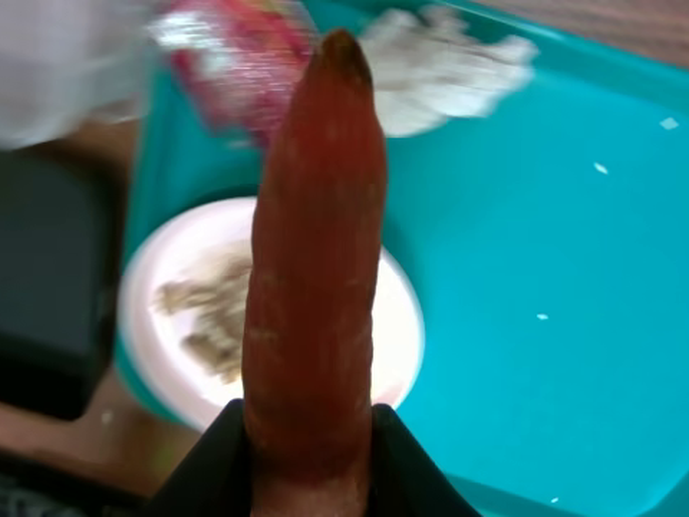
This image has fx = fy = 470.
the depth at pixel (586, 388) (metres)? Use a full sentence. The distance between the lens and pixel (586, 388) is 0.311 metres.
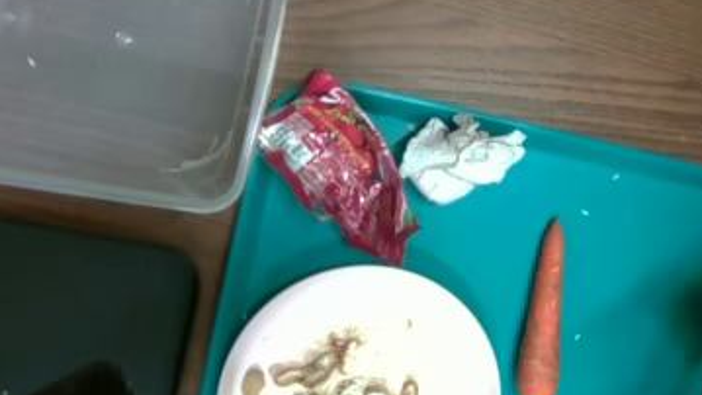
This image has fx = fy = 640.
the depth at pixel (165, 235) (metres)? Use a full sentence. The distance between the lens and pixel (165, 235) is 0.432 metres.
